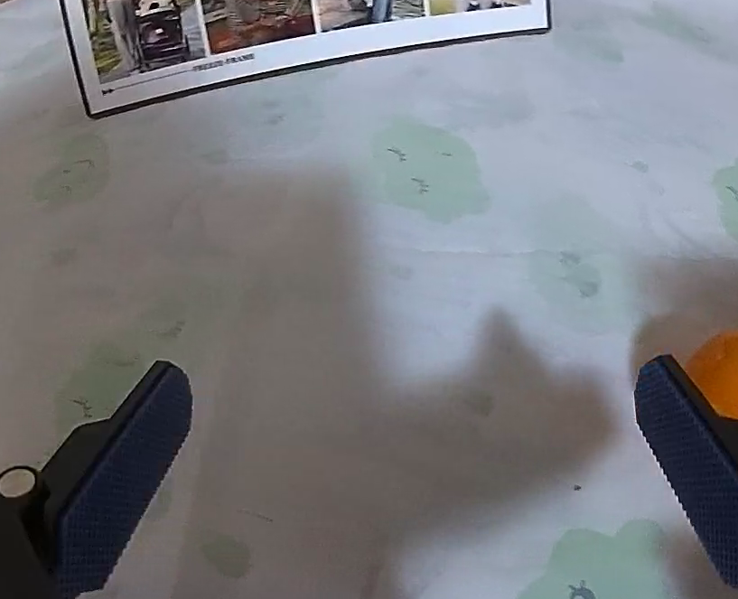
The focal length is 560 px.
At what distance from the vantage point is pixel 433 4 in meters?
0.285

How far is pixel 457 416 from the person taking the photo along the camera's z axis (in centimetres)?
16.6

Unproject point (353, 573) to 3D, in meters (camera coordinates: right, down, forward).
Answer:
(-0.005, 0.076, 0.140)

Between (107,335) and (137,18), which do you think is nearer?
(107,335)

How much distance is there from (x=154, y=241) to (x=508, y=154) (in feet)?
0.521

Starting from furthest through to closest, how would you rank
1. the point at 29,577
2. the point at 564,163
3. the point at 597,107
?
1. the point at 597,107
2. the point at 564,163
3. the point at 29,577

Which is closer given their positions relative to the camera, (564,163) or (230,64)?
(564,163)

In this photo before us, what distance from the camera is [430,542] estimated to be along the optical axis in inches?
5.65

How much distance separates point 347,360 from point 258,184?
99 mm

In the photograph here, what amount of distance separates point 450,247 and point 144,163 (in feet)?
0.514

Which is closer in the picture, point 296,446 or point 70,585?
point 70,585

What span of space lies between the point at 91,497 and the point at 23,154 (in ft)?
0.903

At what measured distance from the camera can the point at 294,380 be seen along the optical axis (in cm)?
17.9

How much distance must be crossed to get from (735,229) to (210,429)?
218 millimetres

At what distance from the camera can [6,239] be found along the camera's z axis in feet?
0.753

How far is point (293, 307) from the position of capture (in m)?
0.197

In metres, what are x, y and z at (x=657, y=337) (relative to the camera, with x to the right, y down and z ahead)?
(0.098, 0.016, 0.173)

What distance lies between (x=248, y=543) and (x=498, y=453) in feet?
0.252

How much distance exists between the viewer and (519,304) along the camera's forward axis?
0.188 m

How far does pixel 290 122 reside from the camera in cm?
26.5

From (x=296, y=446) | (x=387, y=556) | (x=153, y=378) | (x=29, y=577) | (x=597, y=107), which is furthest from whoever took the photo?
(x=597, y=107)

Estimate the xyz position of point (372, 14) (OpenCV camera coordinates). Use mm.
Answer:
(0, -159, 283)

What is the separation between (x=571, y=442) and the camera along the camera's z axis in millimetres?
156
